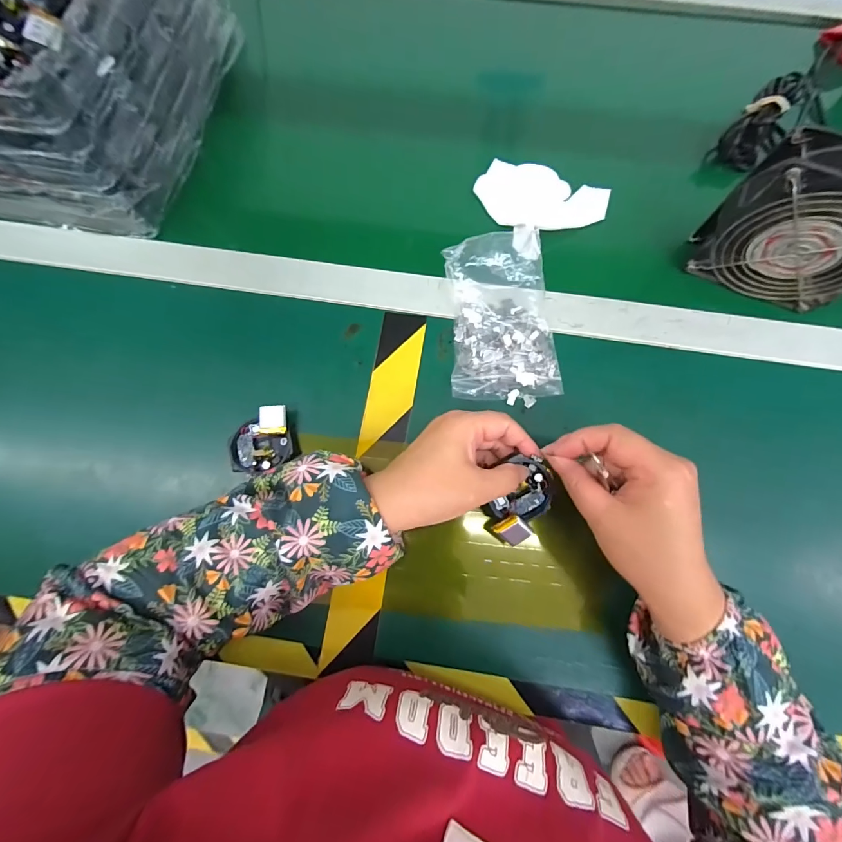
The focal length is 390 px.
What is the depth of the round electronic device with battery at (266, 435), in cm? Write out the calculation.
Endpoints: (262, 406), (262, 472)
Physical size ≈ 5.5 cm
Size in the image = 472 - 406 = 66 px
Depth = focal length × physical size / size in the image = 390 × 5.5 / 66 = 32.5 cm
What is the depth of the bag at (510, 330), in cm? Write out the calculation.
Endpoints: (497, 232), (508, 404)
Physical size ≈ 14.9 cm
Size in the image = √((508 - 497)² + (404 - 232)²) = 172 px
Depth = focal length × physical size / size in the image = 390 × 14.9 / 172 = 33.8 cm
